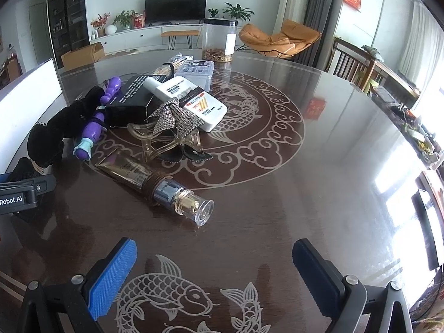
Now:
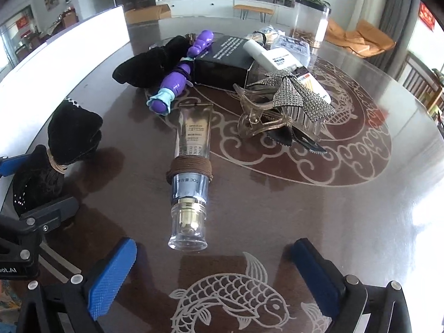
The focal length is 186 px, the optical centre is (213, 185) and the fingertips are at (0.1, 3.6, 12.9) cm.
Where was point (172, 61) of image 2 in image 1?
[90, 111]
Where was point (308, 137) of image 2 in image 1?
[194, 149]
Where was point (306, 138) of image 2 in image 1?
[194, 150]
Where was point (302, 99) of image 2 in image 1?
[175, 121]
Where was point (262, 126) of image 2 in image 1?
[156, 151]
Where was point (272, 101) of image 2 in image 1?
[154, 130]
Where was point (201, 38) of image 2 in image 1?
[110, 86]
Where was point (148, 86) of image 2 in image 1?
[75, 136]
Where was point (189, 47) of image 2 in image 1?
[101, 97]
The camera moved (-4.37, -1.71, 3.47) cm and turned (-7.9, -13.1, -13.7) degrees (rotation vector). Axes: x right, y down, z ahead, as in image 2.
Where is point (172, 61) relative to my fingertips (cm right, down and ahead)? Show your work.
Same point in image 1: (90, 111)
Lens distortion: too large to triangulate
Depth ~ 18.1 cm
Right of the camera ~ -4.8 cm
Down from the camera ~ -14.7 cm
From the fingertips = (right, down, depth) - fingertips = (-4.8, -14.7, 18.1) - (0.1, 3.6, 12.9) = (-4.9, -18.3, 5.2) cm
Between the fingers? no
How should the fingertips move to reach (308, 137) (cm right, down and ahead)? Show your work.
Same point in image 1: (194, 149)
Lens distortion: too large to triangulate
Depth ~ 13.0 cm
Right of the camera ~ 7.6 cm
Down from the camera ~ -3.8 cm
From the fingertips = (right, down, depth) - fingertips = (7.6, -3.8, 13.0) - (0.1, 3.6, 12.9) = (7.5, -7.4, 0.1) cm
Between the fingers? no
